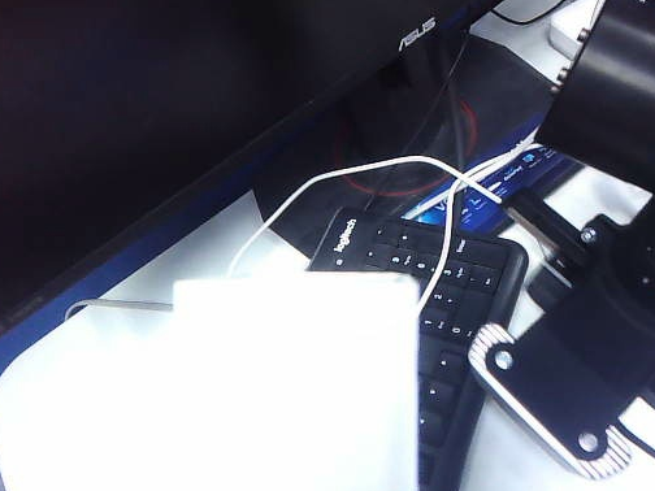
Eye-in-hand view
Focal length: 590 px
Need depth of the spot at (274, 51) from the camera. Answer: 323 mm.
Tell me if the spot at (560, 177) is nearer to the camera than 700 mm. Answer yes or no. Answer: Yes.
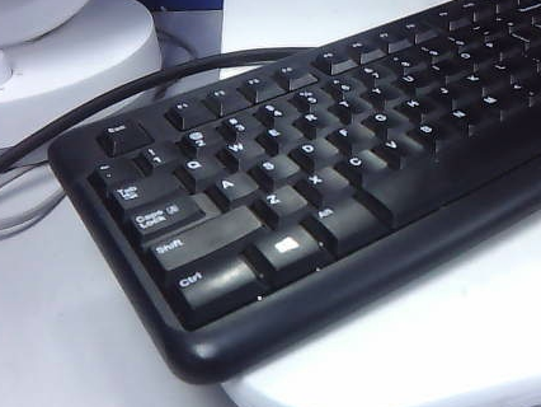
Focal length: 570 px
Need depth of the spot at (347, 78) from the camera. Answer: 272 mm.
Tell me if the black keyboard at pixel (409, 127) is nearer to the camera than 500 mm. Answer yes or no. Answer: Yes.
